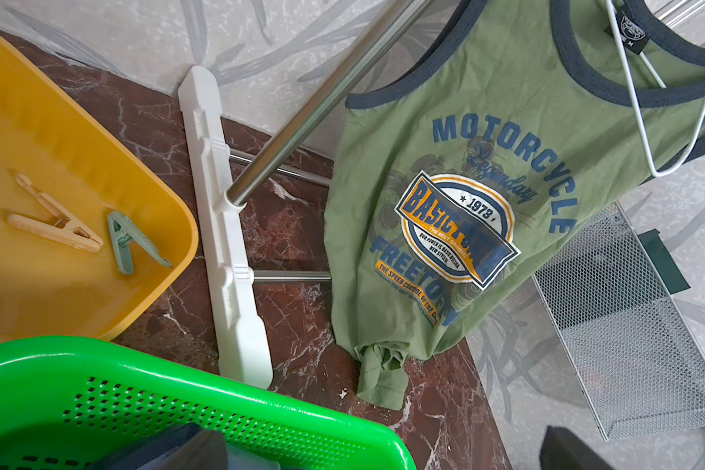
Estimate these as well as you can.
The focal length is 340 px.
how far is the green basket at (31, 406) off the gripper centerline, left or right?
21.7 cm to the left.

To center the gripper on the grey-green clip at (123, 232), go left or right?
Left.

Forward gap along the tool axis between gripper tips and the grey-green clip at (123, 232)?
22.5 cm.

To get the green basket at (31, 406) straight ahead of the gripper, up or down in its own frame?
Down.

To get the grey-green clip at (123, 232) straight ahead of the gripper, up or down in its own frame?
Down.

